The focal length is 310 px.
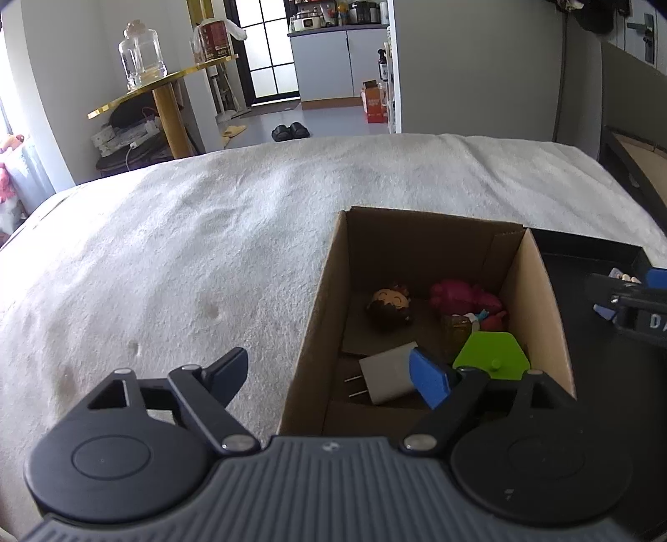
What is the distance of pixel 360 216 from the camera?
8.77 inches

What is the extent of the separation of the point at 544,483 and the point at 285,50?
3264 mm

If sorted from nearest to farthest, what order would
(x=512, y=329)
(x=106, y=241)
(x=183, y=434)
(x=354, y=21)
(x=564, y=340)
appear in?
(x=183, y=434)
(x=564, y=340)
(x=512, y=329)
(x=106, y=241)
(x=354, y=21)

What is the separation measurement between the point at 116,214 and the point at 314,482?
0.688 meters

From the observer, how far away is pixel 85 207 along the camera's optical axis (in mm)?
616

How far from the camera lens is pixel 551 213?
1.186 ft

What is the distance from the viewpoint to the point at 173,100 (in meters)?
0.806

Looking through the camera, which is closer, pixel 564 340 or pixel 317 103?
pixel 564 340

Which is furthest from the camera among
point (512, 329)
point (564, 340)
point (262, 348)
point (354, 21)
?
point (354, 21)

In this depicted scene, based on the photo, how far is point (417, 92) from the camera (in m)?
1.233

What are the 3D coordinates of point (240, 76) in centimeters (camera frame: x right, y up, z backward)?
(-89.0, 203.8, -258.6)

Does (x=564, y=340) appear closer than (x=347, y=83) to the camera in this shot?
Yes

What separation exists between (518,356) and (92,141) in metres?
1.779

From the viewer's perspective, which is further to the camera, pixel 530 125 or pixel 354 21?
pixel 354 21

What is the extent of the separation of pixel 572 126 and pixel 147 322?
1.788 m

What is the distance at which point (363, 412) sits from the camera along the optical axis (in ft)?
0.660

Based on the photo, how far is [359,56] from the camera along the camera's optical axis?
2.019 m

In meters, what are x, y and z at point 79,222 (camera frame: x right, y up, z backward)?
(-0.598, 0.130, -0.560)

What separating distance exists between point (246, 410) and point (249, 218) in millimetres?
292

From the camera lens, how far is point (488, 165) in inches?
18.79

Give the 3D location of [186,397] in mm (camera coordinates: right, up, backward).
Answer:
(-39, -33, -75)

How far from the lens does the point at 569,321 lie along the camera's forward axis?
0.231m

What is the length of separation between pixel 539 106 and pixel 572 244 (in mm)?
1433
